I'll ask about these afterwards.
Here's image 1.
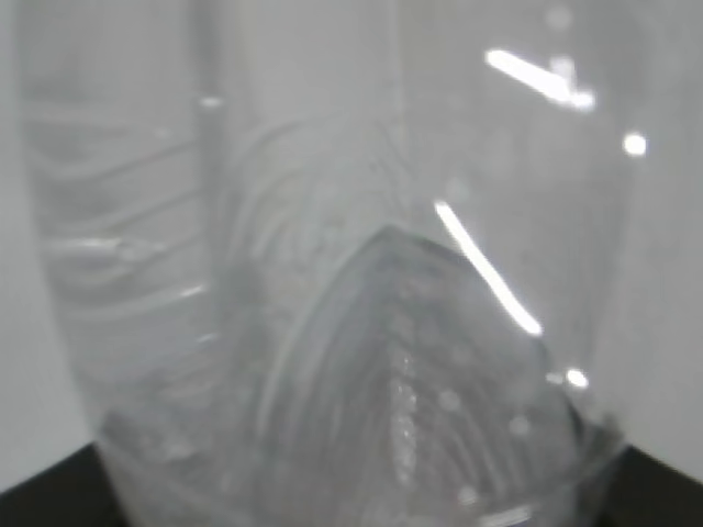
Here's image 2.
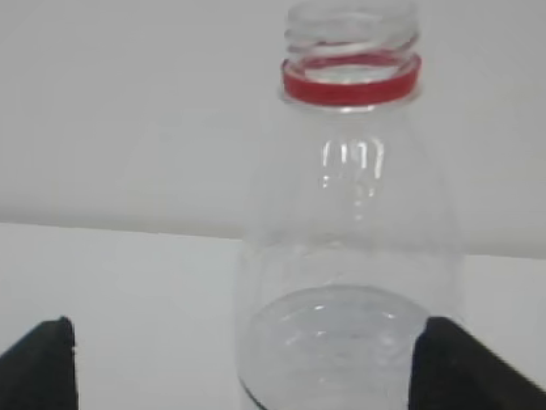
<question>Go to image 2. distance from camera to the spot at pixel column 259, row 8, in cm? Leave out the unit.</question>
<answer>40.2</answer>
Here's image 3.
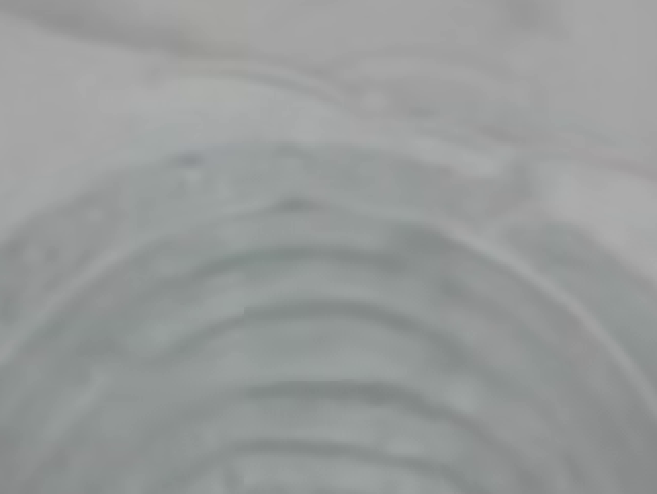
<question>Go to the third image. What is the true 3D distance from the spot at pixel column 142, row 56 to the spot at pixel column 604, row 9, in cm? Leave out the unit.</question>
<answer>21.6</answer>
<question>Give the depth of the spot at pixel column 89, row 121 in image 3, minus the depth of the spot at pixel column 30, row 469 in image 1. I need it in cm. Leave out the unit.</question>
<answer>14.1</answer>
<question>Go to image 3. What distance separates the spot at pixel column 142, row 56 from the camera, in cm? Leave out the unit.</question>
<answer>49.0</answer>
